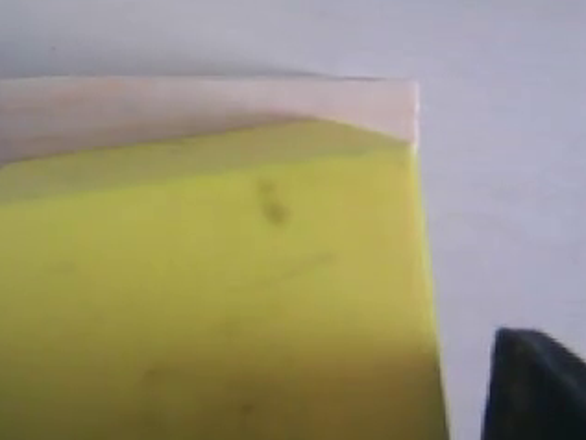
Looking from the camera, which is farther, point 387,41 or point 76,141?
point 387,41

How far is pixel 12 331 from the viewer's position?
0.108 metres

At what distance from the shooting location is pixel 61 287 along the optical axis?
10.8cm

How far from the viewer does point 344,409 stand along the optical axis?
11.5 cm

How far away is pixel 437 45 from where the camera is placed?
0.248m

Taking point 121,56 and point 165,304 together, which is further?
point 121,56

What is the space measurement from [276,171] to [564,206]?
171mm

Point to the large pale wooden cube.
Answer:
[191,108]

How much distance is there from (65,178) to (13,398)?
0.098 feet

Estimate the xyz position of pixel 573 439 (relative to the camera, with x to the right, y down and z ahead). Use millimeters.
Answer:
(29, 22, 100)

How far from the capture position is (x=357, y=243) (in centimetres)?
11.2

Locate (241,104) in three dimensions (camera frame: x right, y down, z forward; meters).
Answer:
(-0.010, -0.021, 0.167)

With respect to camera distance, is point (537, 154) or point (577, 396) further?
point (537, 154)

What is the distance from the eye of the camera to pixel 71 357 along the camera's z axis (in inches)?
4.30

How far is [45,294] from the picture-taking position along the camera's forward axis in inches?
4.23

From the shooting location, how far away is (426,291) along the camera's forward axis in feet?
0.376

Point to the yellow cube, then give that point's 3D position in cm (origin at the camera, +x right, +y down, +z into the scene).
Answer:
(191, 378), at (-1.2, 1.9, 11.2)

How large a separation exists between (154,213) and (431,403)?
0.042m

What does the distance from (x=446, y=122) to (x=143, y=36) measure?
0.086 metres
